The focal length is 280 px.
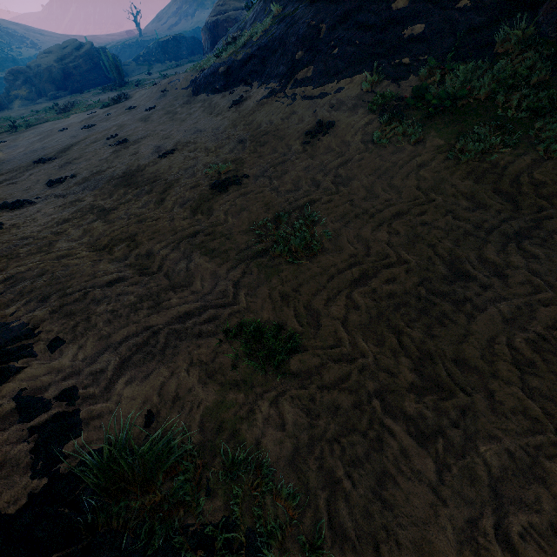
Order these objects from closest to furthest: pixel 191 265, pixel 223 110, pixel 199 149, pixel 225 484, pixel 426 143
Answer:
pixel 225 484, pixel 191 265, pixel 426 143, pixel 199 149, pixel 223 110

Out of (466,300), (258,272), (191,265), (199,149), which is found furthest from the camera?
(199,149)

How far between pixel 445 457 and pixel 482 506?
0.86 ft

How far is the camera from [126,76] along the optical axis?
41781 mm

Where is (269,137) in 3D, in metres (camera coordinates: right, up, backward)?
(-0.24, 3.67, -7.23)

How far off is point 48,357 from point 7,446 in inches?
35.4

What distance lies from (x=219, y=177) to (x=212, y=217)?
1.76 meters

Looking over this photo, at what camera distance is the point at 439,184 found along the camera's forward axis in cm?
418

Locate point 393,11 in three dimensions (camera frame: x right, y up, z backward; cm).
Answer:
(291, 673, -703)

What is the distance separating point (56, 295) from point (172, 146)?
22.7ft

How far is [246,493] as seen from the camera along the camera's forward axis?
155 cm

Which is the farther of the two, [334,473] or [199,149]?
[199,149]

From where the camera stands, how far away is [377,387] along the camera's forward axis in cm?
215

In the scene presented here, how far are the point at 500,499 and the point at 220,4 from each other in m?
38.4

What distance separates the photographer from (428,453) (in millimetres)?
1771

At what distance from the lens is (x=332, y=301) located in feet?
9.78

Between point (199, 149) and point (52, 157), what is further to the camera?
point (52, 157)

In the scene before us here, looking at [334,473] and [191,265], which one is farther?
[191,265]

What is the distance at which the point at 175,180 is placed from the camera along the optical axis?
6449mm

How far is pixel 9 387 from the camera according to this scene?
2.07m

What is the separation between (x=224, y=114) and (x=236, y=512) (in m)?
11.2

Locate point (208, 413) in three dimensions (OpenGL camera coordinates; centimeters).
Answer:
(-50, -97, -199)

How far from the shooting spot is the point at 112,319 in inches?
116
